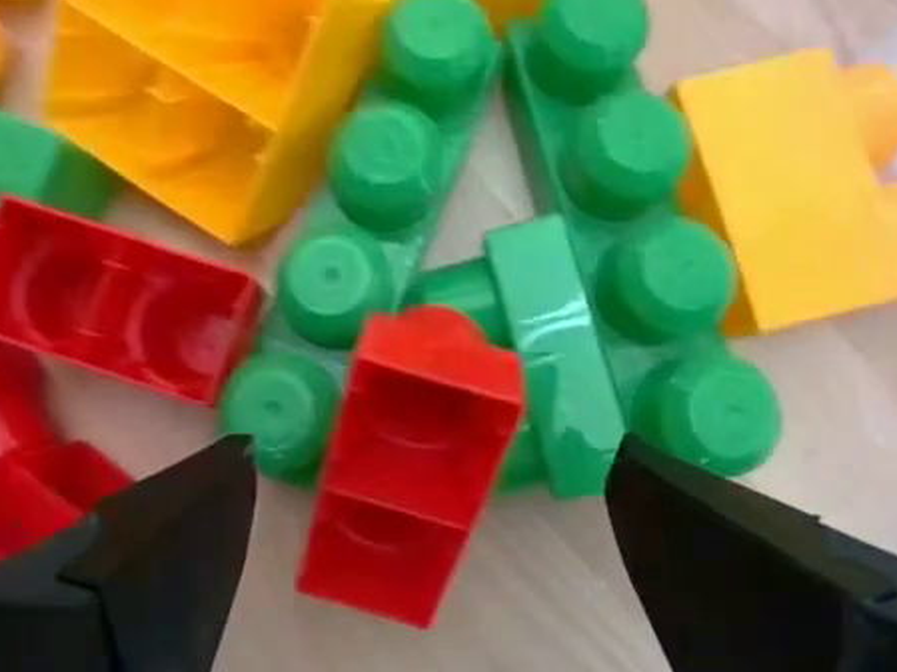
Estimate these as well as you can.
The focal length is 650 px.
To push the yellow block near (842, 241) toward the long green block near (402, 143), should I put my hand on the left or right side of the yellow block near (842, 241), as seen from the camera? Right.
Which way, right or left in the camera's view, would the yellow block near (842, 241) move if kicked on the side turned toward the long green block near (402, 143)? Right.
